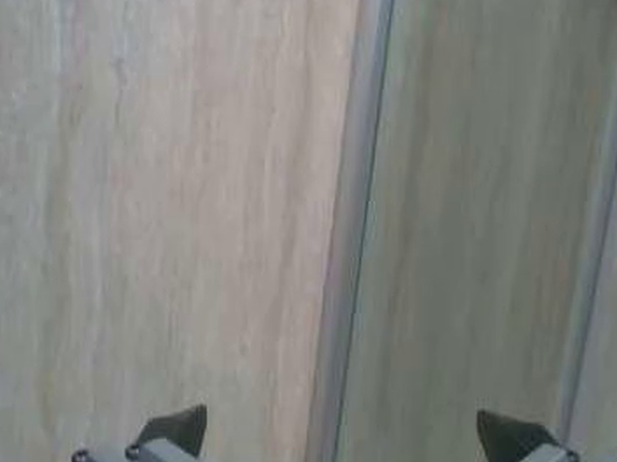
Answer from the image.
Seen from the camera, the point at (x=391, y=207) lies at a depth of 821 mm.
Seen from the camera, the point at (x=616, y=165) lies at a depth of 587 mm.
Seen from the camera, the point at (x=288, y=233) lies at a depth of 829 mm.
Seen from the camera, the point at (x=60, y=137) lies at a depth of 618 mm.
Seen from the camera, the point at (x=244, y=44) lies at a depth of 732 mm.
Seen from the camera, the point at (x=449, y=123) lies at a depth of 744 mm.
